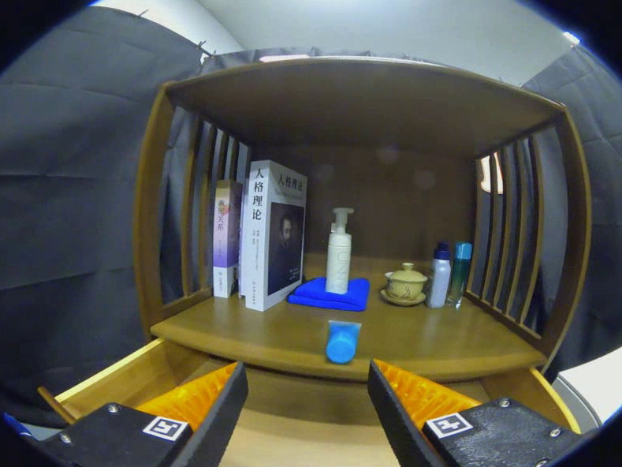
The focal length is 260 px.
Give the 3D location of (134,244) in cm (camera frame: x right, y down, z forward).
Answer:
(-22.0, 0.9, 26.8)

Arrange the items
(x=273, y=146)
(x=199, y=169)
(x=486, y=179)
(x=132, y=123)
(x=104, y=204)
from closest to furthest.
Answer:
(x=199, y=169), (x=486, y=179), (x=273, y=146), (x=104, y=204), (x=132, y=123)

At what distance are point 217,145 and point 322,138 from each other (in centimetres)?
21.7

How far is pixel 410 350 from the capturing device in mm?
266

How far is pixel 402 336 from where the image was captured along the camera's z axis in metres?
0.309

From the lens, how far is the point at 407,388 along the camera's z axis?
3.99 inches

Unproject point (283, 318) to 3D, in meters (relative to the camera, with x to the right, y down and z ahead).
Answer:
(-0.041, 0.144, 0.364)

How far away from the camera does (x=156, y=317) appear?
29.0 centimetres

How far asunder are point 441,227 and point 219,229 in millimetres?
467

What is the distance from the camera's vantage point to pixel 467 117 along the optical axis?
1.040 feet

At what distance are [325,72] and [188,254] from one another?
1.184 ft

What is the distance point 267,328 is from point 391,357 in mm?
169

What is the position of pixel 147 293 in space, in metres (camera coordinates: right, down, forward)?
(-0.212, 0.084, 0.279)

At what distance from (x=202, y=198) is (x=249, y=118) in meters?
0.185

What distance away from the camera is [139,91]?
0.746 meters

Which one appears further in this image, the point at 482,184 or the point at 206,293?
the point at 482,184

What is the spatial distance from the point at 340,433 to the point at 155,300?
312 millimetres

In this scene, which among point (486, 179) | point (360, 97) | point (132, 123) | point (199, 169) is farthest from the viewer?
point (132, 123)

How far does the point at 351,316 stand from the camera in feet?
1.263

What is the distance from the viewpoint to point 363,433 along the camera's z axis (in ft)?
0.707

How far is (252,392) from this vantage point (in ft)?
0.974

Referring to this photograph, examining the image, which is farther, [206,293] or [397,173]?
[397,173]

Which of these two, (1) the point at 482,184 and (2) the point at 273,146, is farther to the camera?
(2) the point at 273,146
